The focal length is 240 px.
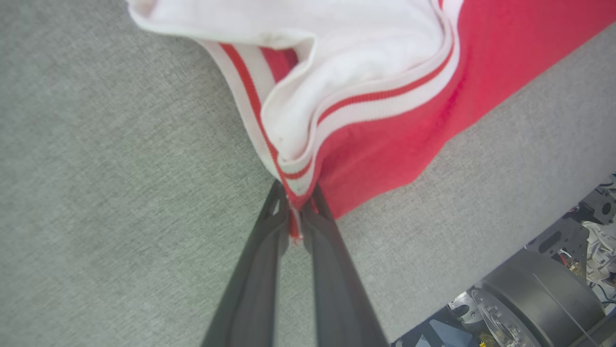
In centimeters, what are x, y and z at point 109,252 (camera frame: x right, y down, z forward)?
(-9.9, 4.4, 11.4)

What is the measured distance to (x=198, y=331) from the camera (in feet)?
0.430

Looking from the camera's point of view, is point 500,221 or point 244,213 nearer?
point 244,213

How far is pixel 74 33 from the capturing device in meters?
0.096

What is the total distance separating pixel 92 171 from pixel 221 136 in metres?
0.063

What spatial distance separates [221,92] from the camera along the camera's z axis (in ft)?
0.350

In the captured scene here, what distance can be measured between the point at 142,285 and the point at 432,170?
16.8cm

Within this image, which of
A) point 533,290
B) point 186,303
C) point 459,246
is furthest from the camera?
point 533,290

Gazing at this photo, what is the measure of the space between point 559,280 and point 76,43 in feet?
1.617

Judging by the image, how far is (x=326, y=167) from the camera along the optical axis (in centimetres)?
11.4

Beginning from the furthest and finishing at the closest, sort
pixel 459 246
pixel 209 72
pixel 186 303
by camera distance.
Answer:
pixel 459 246, pixel 186 303, pixel 209 72

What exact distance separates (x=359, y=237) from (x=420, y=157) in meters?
0.055

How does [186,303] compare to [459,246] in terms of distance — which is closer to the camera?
[186,303]

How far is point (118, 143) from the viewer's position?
4.16 inches

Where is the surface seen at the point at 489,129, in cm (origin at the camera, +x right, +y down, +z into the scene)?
(10.4, -2.0, 13.1)

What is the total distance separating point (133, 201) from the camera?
111 millimetres

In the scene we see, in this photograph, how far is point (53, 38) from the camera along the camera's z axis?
96 mm

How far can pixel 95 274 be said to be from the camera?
0.380 feet

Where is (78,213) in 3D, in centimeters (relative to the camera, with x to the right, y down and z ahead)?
(-11.1, 2.3, 10.9)

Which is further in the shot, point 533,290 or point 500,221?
point 533,290

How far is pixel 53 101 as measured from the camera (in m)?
0.100

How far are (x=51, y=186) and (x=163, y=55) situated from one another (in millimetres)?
83

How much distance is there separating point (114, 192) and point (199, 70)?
0.071 metres
